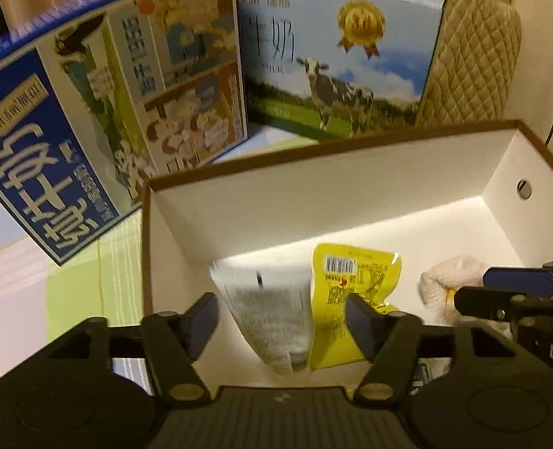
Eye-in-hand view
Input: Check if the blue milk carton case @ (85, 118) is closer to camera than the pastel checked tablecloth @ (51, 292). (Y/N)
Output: Y
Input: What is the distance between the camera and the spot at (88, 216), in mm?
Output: 296 millimeters
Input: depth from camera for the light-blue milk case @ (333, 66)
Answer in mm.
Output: 307 millimeters
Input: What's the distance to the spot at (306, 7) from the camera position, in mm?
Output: 268 millimeters
